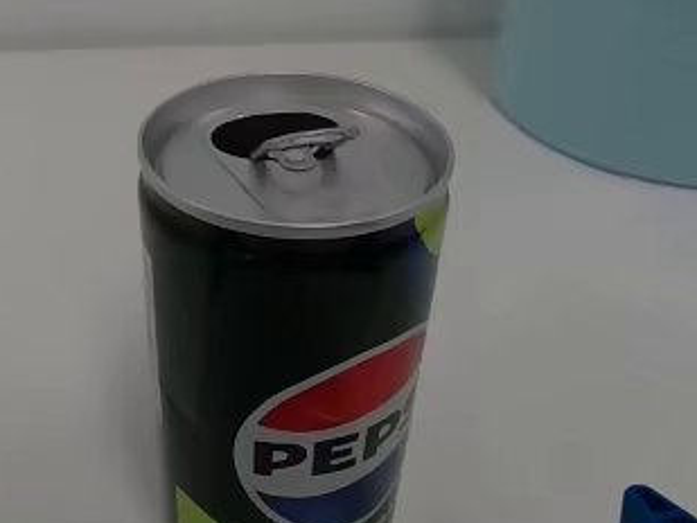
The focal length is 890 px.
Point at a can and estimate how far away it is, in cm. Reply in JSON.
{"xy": [289, 269], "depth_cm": 12.9}
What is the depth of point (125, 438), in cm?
22.8
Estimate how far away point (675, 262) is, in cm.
30.7
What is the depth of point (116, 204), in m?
0.325
